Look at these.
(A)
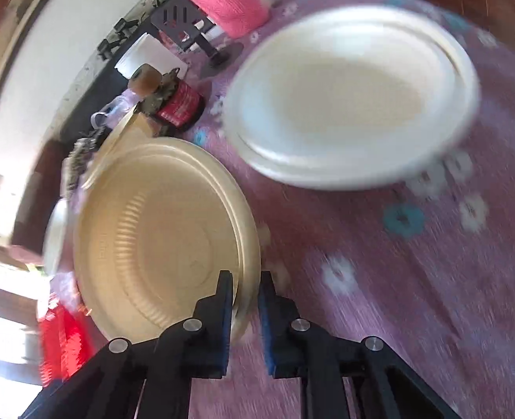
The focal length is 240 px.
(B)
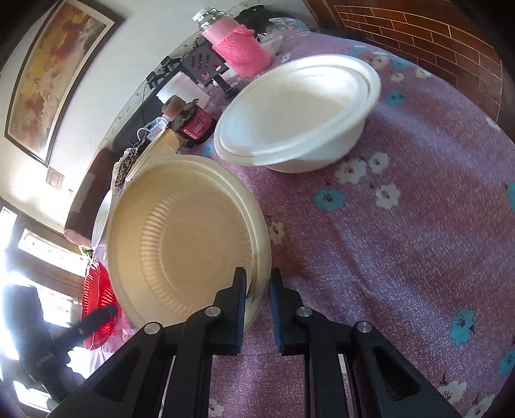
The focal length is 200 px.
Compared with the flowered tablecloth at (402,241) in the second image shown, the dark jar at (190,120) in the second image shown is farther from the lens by 16.6 centimeters.
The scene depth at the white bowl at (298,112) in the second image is 17.6 centimeters.
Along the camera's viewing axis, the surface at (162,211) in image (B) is 15.9 centimeters out.
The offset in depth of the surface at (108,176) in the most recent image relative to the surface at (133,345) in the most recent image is 139.3 centimeters.
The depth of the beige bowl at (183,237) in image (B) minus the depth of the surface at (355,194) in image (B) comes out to 3.1 centimeters.
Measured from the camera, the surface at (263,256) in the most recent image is 10.9 centimeters away.
